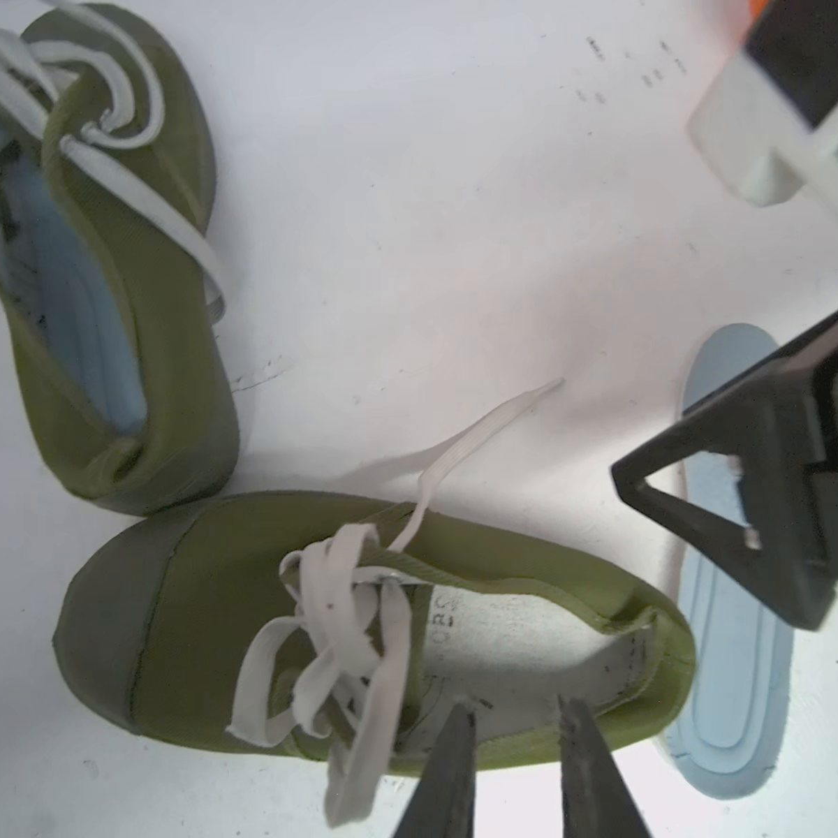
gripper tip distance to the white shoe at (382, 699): White shoe not visible.
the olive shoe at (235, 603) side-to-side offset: 10.3 centimeters to the left.
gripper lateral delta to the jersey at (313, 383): No jersey in view.
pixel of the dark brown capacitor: Not in this picture.
